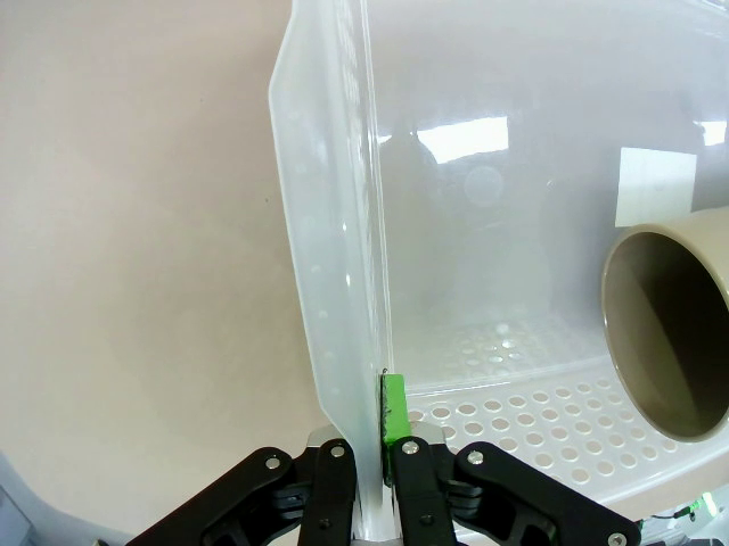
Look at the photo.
Comparing the surface at x=109, y=425 and the surface at x=429, y=60, the smaller distance from the camera belongs to the surface at x=429, y=60.
The camera sees the surface at x=112, y=408 at a depth of 25.9 cm.
The distance separating the surface at x=112, y=408 and the surface at x=93, y=423 is roughly 3.2 cm.
The photo places the surface at x=120, y=466 at a depth of 28.5 cm.
Measured from the camera, the surface at x=234, y=377 is 24.9 cm away.
In this image, the depth of the surface at x=93, y=423 is roughly 26.6 cm.
